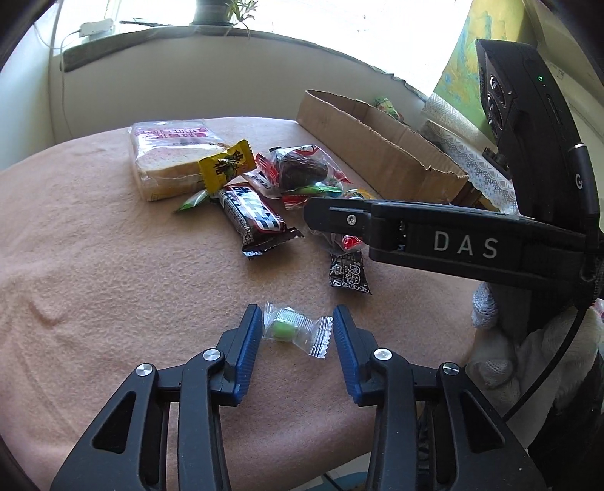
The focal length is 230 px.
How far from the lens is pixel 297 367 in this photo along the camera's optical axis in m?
0.11

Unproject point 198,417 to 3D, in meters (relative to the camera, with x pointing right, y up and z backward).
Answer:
(-0.027, -0.046, -0.047)

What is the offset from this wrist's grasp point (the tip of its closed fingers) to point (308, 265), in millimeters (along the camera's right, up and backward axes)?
(8, 25, -27)

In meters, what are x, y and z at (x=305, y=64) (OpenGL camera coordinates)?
(0.026, 0.620, -0.589)

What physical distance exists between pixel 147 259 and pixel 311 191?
128 millimetres

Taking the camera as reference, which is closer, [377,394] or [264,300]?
[377,394]

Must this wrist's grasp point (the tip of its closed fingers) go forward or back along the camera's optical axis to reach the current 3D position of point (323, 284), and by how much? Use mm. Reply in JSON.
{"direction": "forward", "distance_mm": 20}

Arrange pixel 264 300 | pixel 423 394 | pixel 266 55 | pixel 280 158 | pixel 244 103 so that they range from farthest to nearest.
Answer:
pixel 244 103 → pixel 266 55 → pixel 280 158 → pixel 264 300 → pixel 423 394

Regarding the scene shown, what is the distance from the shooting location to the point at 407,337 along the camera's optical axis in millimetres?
137

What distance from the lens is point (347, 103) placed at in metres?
0.38

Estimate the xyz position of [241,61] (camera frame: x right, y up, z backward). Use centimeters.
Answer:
(-16.6, 56.3, -50.6)

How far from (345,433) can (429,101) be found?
4.273ft

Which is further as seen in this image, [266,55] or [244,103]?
[244,103]

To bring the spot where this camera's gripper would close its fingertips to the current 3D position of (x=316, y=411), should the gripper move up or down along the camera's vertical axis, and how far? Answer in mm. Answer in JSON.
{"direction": "down", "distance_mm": 45}

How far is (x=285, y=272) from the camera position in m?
0.15

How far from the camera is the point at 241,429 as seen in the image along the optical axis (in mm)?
82

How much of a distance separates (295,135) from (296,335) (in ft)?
0.95

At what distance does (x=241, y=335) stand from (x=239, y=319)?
1.14 inches

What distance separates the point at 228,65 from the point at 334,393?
2.514 ft

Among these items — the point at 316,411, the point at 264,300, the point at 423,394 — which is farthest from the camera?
the point at 264,300

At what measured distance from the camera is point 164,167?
5.76 inches

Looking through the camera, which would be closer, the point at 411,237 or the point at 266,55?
the point at 411,237

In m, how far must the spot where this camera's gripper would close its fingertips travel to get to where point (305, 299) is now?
0.01

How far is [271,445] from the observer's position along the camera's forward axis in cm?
7.9

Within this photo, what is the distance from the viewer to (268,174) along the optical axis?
0.17 metres

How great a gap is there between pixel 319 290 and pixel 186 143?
15.6cm

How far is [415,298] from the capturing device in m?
0.16
